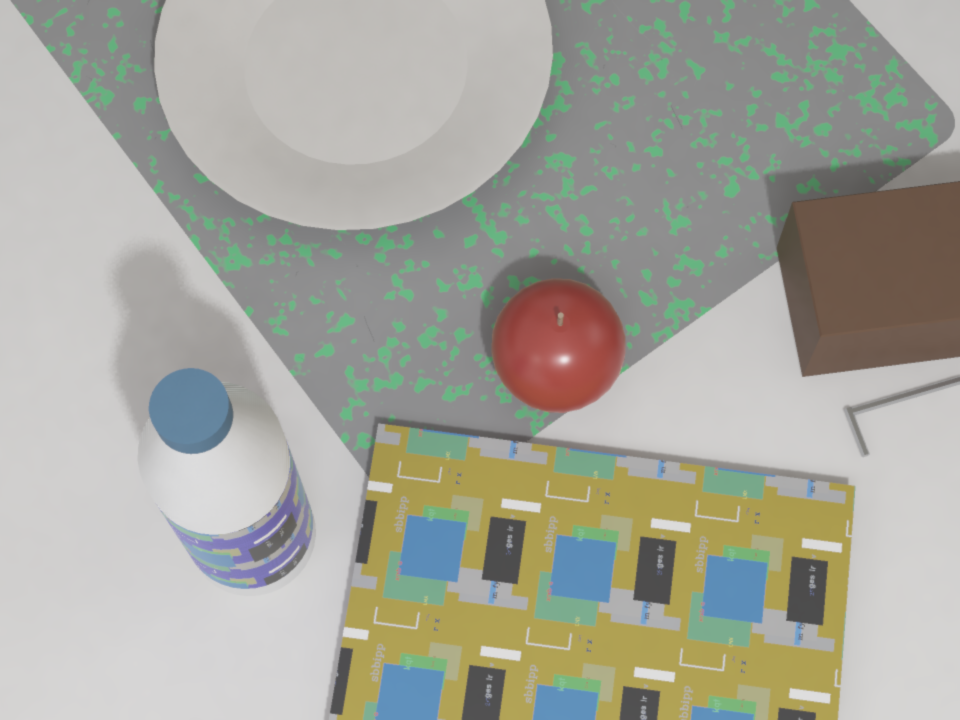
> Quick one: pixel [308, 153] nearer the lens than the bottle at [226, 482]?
Nope.
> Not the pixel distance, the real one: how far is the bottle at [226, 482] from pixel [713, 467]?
Estimated: 25.2 centimetres.
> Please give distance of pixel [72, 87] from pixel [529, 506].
Close to 32.5 centimetres.
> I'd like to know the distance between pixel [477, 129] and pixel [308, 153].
Approximately 8.6 centimetres.
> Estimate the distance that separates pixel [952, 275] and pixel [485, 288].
Roughly 22.2 centimetres in a straight line.
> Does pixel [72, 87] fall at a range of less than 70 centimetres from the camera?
Nope.
